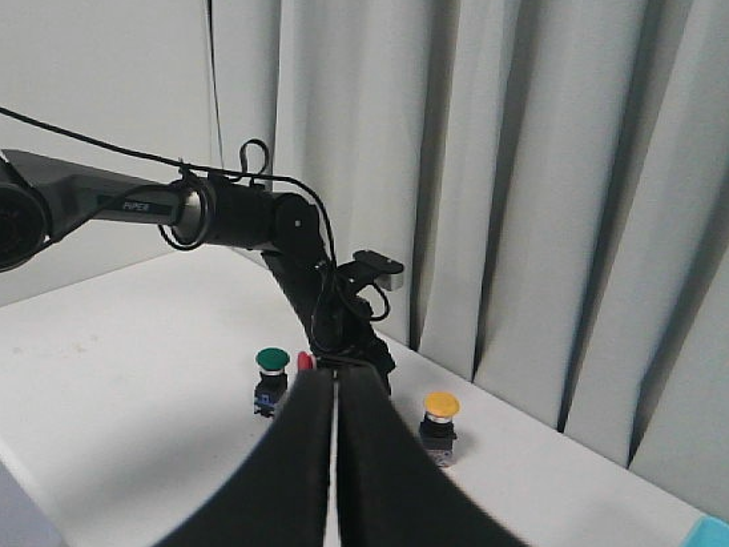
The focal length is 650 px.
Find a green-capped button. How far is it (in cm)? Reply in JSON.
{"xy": [272, 358], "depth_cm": 75.5}
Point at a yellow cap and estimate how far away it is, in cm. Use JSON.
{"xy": [439, 405], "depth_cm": 70.6}
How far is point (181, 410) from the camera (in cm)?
77.5
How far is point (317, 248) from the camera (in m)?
0.589
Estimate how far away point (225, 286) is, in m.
1.031
